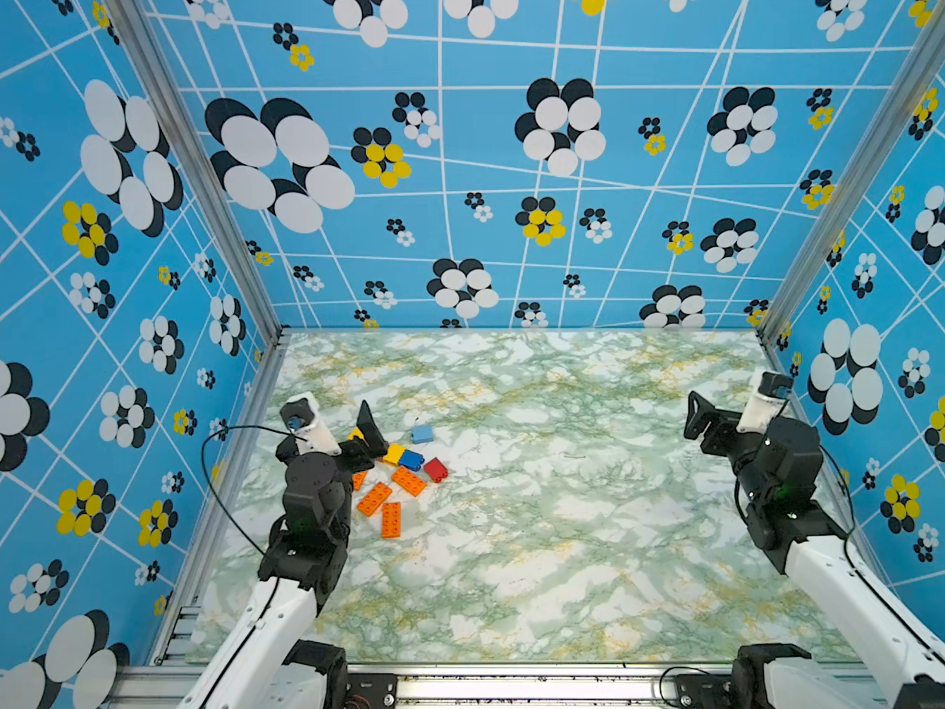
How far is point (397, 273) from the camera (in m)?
1.138
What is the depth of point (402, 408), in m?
1.089
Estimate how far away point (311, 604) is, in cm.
55.9
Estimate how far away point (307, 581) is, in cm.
56.7
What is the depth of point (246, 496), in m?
0.963
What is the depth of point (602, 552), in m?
0.898
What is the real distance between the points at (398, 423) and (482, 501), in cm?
24.5
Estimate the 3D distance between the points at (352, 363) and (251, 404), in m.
0.243
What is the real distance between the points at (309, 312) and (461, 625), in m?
0.781
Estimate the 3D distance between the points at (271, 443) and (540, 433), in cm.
54.0
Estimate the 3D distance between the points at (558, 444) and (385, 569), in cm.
40.0
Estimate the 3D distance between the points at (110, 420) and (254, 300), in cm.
47.6
